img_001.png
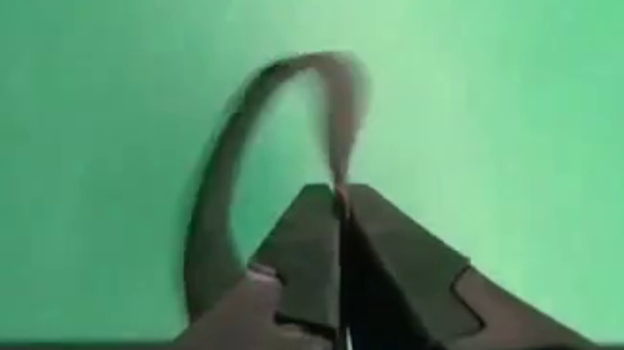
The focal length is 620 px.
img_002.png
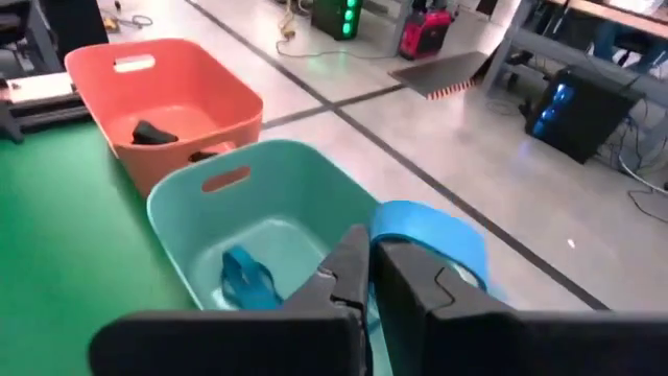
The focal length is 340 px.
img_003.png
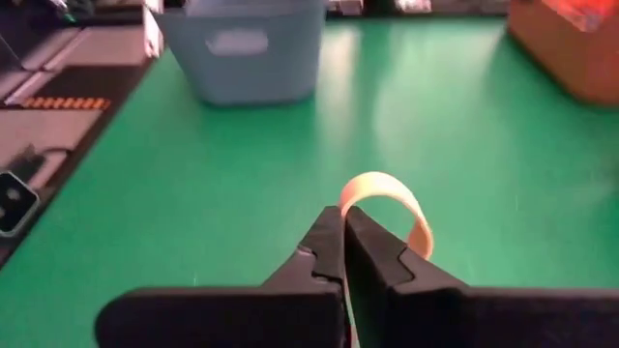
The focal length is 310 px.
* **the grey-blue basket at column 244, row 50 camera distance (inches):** 13
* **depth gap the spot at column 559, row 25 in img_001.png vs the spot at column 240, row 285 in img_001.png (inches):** 5
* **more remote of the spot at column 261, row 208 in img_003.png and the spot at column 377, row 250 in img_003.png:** spot at column 261, row 208 in img_003.png
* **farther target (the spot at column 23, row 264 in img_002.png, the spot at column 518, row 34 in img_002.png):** spot at column 518, row 34 in img_002.png
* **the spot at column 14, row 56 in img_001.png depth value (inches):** 7
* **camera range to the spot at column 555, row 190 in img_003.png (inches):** 11
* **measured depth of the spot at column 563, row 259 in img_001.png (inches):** 8
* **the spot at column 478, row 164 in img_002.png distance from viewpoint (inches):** 86
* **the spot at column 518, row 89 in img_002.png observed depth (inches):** 119
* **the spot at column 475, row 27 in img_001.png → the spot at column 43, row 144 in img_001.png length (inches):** 5
